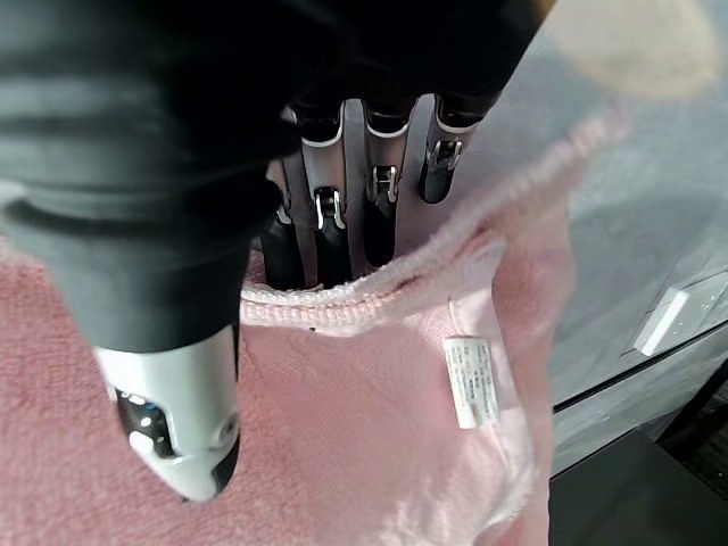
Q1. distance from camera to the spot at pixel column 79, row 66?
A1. Approximately 4.3cm.

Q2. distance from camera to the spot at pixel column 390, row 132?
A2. Approximately 11.9cm.

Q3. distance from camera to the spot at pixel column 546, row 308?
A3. Approximately 20.6cm.

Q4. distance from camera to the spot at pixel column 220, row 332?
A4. Approximately 7.4cm.

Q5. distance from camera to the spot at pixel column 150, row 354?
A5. Approximately 6.9cm.

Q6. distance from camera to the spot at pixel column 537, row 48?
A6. Approximately 15.0cm.

